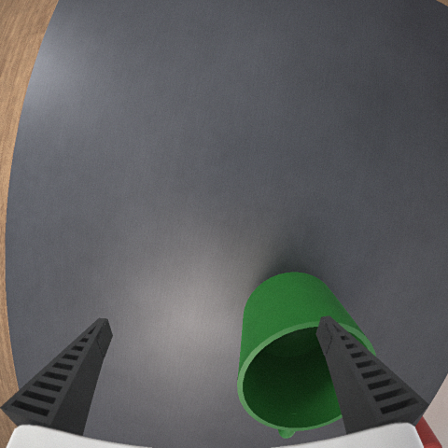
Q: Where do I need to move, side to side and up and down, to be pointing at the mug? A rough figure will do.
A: 7 cm to the right / 10 cm down
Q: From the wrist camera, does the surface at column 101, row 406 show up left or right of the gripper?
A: Left
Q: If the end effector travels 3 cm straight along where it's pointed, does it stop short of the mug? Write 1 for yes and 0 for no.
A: 1
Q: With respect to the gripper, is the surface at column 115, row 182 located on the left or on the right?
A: Left
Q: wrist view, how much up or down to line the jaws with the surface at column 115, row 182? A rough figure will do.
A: 3 cm up
